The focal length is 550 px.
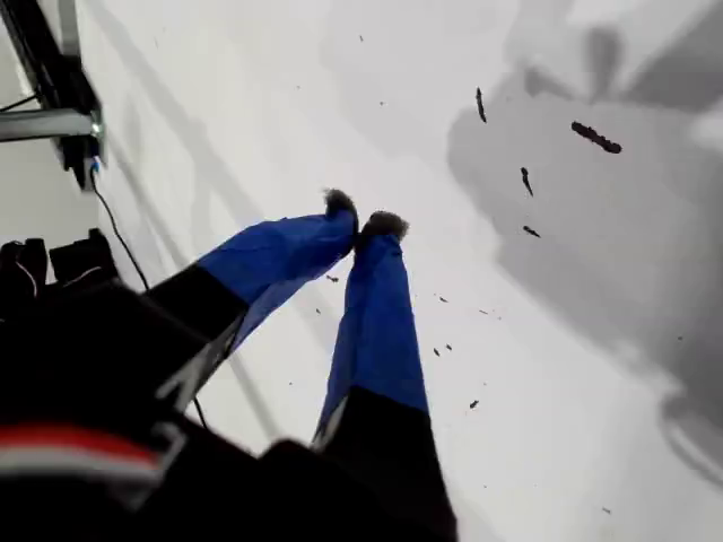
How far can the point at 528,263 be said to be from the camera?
179mm

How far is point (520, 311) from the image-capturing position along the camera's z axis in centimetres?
18.7

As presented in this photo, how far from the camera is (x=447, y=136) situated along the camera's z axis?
7.46 inches

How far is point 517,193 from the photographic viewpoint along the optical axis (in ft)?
0.57

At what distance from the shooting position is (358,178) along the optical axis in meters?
0.23

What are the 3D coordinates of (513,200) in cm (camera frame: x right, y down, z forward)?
(5.0, -2.3, 17.7)

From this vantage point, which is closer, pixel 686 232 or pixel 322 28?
pixel 686 232

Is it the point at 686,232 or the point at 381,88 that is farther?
the point at 381,88

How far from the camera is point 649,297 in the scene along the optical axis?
0.498ft

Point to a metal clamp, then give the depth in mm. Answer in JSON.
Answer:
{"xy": [50, 117], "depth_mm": 630}

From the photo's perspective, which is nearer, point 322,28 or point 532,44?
point 532,44

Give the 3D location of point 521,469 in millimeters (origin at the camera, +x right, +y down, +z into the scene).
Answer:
(61, 73, 207)

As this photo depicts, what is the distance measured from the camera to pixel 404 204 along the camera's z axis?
21.5 centimetres

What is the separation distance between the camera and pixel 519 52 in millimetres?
161

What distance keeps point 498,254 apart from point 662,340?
56mm

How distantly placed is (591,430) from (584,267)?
0.06 metres

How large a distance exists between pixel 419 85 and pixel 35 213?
3.776 feet

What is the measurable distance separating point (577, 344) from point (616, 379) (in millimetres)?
14
